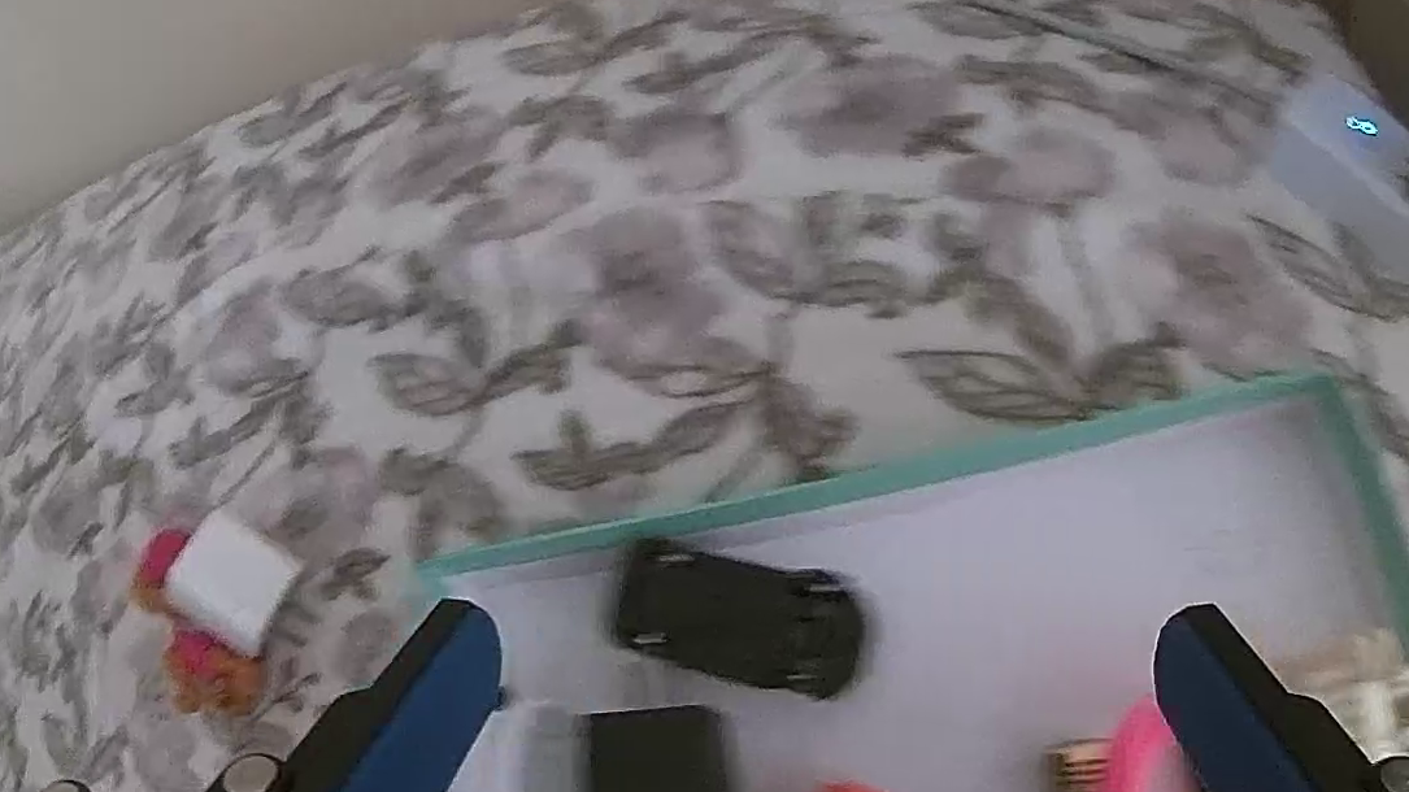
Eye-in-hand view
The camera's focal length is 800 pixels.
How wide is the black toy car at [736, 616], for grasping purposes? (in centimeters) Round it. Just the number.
3
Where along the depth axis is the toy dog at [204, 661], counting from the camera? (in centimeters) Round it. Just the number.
22
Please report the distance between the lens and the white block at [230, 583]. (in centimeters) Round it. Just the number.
22
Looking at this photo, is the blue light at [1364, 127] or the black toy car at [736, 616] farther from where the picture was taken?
blue light
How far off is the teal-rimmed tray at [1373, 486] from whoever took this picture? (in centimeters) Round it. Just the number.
20
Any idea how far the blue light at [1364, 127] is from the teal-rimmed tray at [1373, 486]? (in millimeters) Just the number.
152
